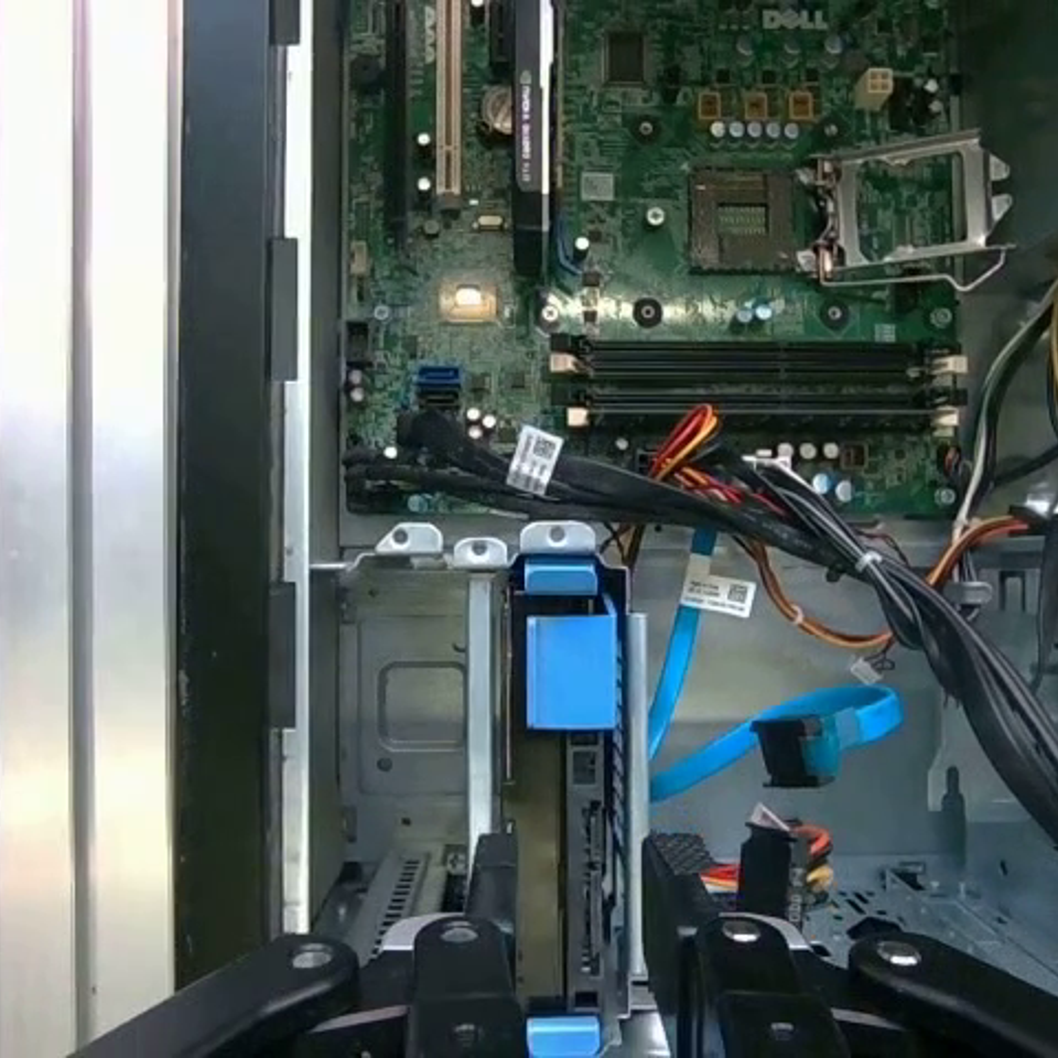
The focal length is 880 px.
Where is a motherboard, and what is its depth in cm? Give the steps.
Pixel: (600, 243)
Opposite edges: (347, 257), (909, 257)
Size in the image = 909 − 347 = 562 px
Physical size ≈ 21.7 cm
Distance from the camera = focal length × physical size / size in the image = 880 × 21.7 / 562 = 34.0 cm
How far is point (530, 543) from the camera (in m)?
0.202
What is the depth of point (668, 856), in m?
0.144
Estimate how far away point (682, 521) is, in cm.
28.5
